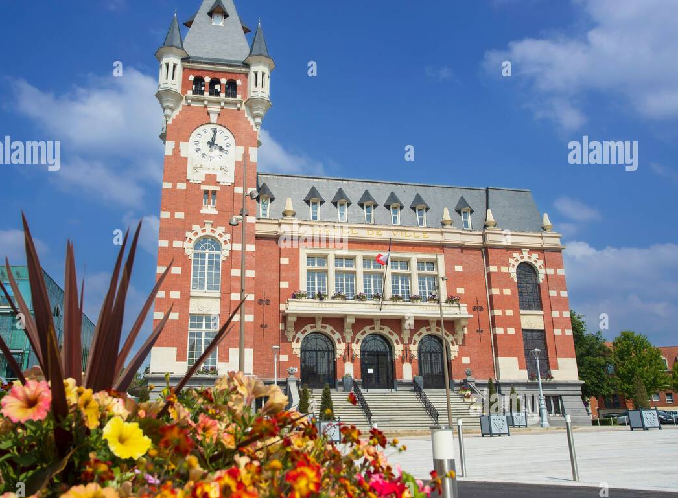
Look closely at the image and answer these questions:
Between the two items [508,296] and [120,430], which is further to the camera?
[508,296]

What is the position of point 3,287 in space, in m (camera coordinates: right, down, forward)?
(-1.52, 0.18, 2.28)

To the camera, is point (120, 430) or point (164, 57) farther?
point (164, 57)

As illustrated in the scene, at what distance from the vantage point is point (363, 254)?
3322 cm

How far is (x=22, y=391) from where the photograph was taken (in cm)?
165

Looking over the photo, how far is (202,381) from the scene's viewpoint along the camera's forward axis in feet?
90.6

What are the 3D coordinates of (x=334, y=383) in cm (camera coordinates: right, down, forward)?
(-26, 799, 3047)

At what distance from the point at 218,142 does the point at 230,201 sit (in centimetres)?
382

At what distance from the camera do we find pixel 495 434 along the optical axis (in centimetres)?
2519

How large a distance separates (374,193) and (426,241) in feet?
17.5

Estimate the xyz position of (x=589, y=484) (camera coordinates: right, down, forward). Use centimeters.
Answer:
(368, 347, 769)

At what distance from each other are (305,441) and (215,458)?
0.38m

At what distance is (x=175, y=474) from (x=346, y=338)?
30039mm

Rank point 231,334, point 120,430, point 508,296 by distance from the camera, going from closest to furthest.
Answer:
1. point 120,430
2. point 231,334
3. point 508,296

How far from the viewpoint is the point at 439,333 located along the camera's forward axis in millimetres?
32997

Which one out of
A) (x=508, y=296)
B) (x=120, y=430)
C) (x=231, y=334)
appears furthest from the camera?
(x=508, y=296)

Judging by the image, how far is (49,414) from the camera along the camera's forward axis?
1721 millimetres

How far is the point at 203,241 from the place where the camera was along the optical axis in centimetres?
3008

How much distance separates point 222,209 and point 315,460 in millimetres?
29629

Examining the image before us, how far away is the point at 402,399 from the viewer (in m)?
29.8

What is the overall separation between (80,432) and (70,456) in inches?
3.3

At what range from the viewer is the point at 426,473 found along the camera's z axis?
953 centimetres

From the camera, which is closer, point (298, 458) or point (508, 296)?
point (298, 458)
